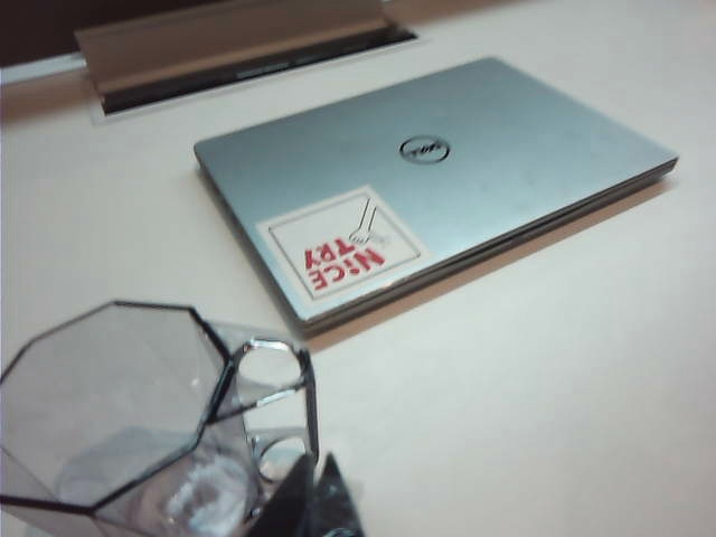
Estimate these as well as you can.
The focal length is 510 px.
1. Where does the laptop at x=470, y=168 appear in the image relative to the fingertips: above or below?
Above.
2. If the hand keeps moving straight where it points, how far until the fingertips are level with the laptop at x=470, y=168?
Roughly 0.315 meters.
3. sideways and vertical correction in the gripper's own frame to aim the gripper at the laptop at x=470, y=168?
Right: 0.085 meters; down: 0.041 meters.
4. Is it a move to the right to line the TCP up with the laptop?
Yes.
